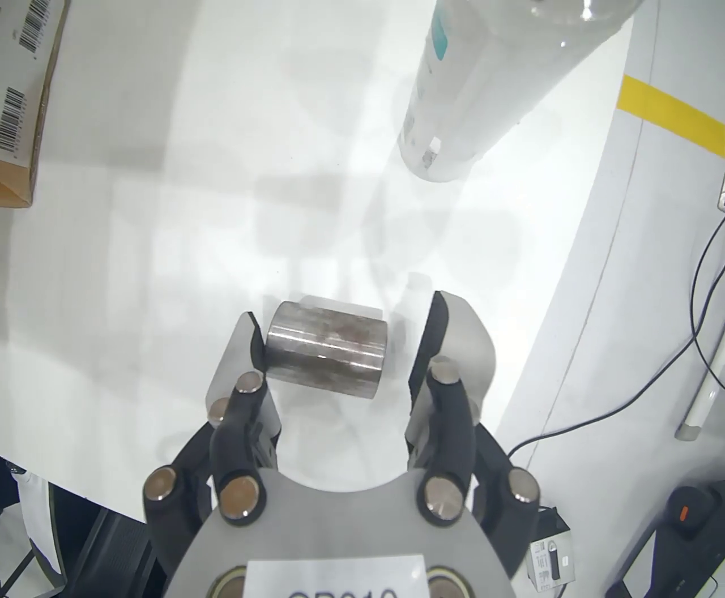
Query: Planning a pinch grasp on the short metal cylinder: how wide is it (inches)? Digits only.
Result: 1.4
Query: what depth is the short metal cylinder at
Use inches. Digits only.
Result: 4.4
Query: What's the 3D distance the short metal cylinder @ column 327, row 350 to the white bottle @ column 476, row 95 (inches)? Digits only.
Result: 3.9
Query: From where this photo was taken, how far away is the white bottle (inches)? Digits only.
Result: 2.8
